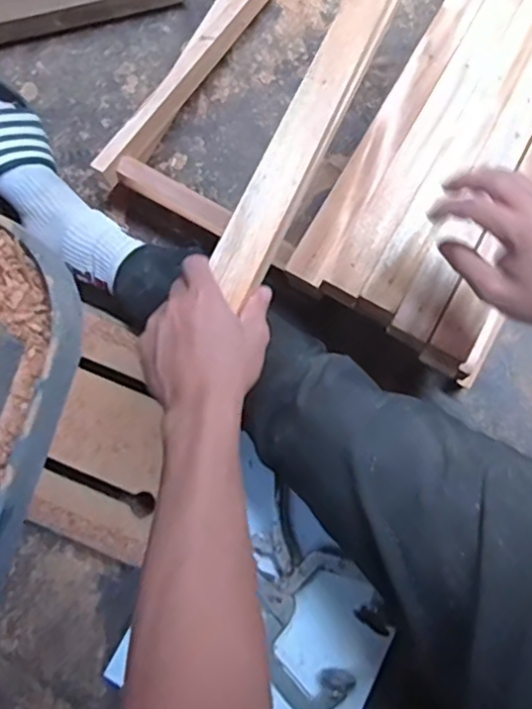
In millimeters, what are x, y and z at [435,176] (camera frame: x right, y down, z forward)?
(182, -192, 597)

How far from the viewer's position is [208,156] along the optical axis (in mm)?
820

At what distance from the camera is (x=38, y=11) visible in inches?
34.33

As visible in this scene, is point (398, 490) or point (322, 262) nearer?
point (398, 490)

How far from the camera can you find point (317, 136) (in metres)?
0.504

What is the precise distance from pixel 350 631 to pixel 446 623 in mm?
238

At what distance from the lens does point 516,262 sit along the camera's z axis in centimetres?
40.9

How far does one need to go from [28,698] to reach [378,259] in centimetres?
62.0

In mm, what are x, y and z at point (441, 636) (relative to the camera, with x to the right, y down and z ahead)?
(143, 216, 506)

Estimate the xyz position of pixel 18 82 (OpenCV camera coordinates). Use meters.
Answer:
(-0.366, -0.410, 0.880)

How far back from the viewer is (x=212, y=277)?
0.485 m

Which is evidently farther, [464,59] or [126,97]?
[126,97]

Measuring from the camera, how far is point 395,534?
0.519 m

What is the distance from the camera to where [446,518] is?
496mm

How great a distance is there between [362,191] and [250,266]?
0.621 ft

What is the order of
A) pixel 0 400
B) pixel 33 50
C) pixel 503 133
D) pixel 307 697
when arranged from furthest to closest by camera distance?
pixel 33 50
pixel 307 697
pixel 503 133
pixel 0 400

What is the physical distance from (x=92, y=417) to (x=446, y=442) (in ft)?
1.386

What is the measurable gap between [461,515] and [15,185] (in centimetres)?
60.4

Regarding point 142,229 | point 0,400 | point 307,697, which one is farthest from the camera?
point 142,229

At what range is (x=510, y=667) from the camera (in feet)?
1.466

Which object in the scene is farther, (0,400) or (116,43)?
(116,43)

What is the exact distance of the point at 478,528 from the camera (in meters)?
0.485

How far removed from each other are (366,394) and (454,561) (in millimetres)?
152
